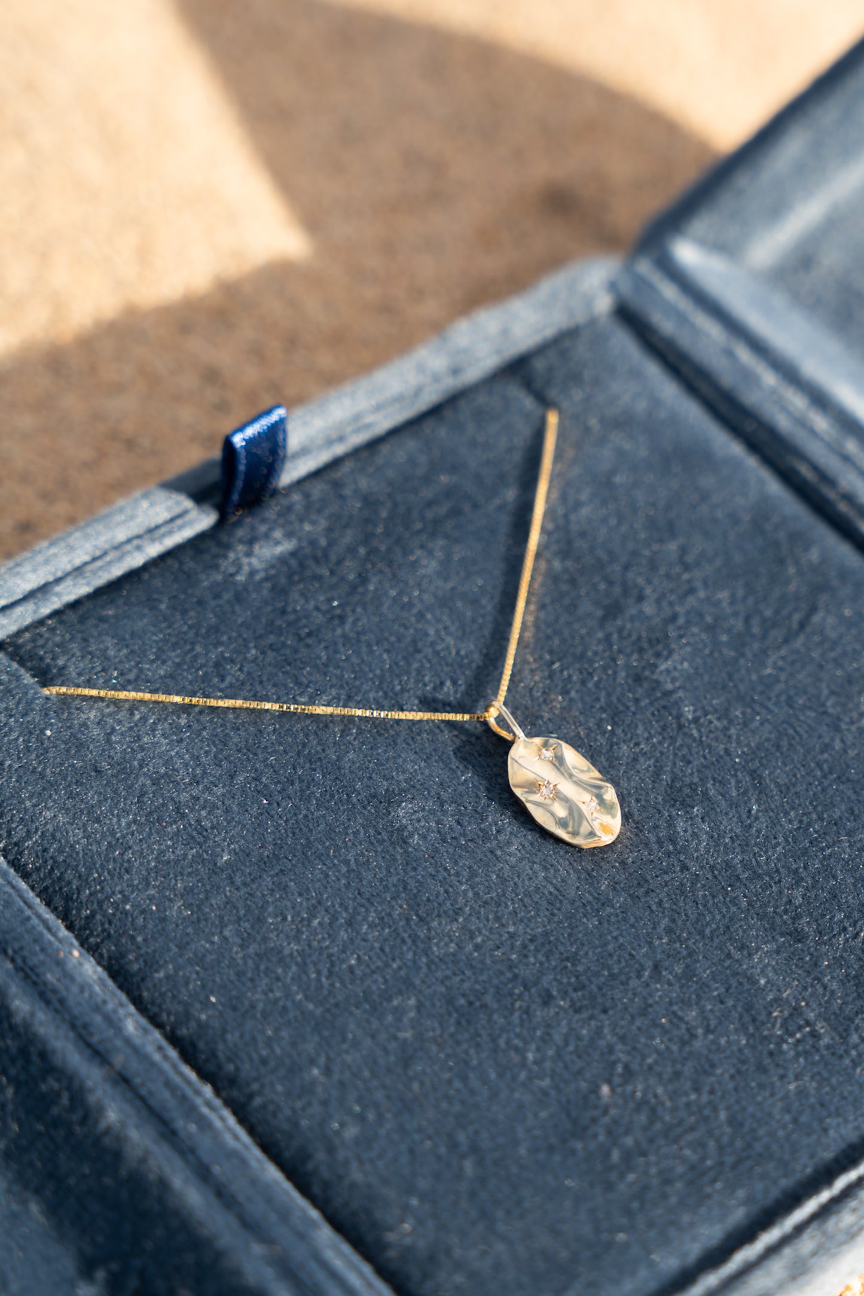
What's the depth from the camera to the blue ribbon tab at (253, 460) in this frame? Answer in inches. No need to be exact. 7 inches
